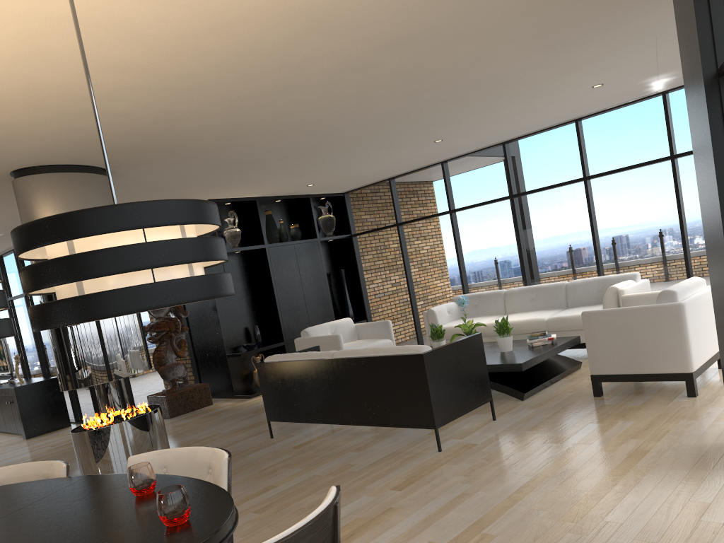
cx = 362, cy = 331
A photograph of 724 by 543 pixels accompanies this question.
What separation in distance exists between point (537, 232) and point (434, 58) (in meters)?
4.31

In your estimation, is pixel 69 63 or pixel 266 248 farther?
pixel 266 248

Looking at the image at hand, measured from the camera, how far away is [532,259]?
26.9 ft

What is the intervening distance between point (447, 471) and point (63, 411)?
22.4ft

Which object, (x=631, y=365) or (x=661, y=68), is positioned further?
(x=661, y=68)

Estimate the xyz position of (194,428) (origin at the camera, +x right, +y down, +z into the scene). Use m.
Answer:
(-1.94, 1.13, 7.20)

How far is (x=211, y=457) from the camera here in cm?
259

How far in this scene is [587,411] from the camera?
16.3ft

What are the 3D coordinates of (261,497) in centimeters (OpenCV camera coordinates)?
(-70, 116, 437)

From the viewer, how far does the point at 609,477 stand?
359cm

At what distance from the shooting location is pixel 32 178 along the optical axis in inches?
198

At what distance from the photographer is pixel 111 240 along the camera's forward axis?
154 cm

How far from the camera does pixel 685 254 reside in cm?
691

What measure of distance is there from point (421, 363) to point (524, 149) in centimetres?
455

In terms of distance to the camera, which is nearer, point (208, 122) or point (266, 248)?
point (208, 122)

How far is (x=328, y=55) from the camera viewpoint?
3779mm

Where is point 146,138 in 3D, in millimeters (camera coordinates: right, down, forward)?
(-1674, -1496, 4836)

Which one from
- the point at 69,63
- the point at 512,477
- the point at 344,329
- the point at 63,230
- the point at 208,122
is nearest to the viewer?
the point at 63,230

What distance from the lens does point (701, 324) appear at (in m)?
5.01

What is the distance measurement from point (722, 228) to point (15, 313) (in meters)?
10.2

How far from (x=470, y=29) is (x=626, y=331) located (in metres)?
2.69

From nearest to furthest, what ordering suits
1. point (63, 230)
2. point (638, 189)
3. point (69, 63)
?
point (63, 230)
point (69, 63)
point (638, 189)

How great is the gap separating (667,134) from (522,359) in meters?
3.23
